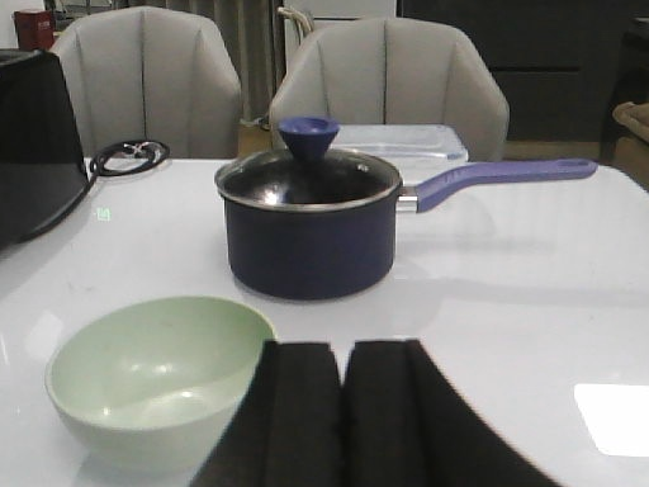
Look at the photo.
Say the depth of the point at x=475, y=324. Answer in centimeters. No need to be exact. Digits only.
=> 52
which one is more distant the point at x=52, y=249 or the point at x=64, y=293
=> point at x=52, y=249
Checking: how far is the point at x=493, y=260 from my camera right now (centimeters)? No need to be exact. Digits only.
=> 63
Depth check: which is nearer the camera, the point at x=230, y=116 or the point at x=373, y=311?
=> point at x=373, y=311
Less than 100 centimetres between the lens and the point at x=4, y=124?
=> yes
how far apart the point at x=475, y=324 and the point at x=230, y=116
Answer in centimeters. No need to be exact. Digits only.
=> 110
